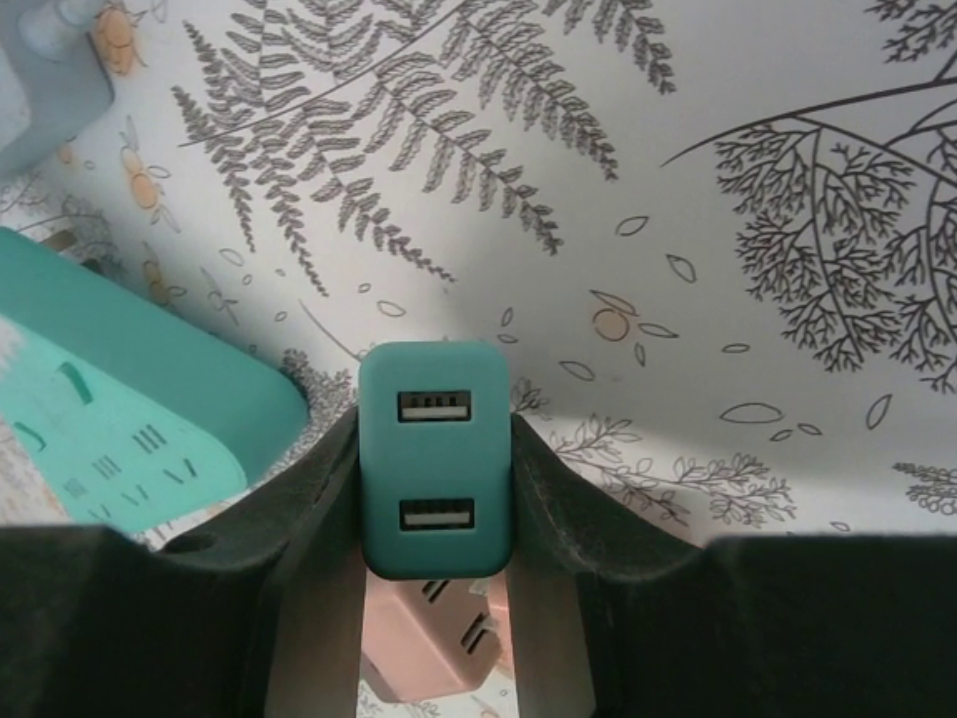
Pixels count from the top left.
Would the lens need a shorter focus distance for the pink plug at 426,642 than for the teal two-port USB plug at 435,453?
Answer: no
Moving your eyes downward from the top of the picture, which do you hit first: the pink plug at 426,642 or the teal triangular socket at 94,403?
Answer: the teal triangular socket
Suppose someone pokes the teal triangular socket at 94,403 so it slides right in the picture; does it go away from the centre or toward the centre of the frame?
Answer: toward the centre
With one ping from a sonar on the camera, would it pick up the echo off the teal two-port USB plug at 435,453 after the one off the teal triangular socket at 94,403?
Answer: no
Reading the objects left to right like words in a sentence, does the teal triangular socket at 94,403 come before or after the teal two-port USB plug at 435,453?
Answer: before
